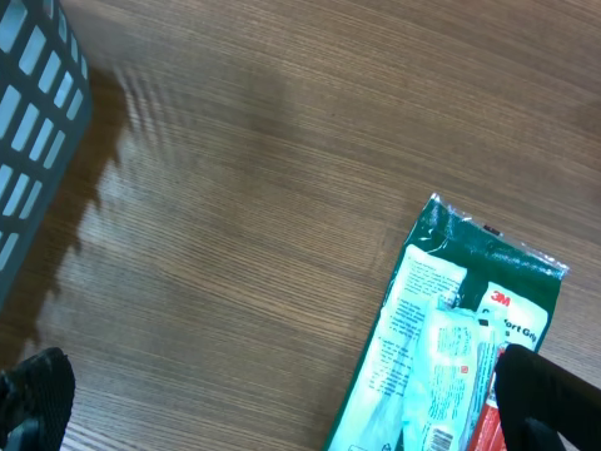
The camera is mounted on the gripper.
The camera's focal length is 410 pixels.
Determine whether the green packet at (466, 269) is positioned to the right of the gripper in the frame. Yes.
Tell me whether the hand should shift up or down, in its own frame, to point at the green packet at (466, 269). Down.
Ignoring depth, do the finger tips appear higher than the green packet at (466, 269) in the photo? No.
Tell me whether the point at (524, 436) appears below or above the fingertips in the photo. Below.
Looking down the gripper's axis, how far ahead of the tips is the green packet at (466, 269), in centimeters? Around 20.5 centimeters.
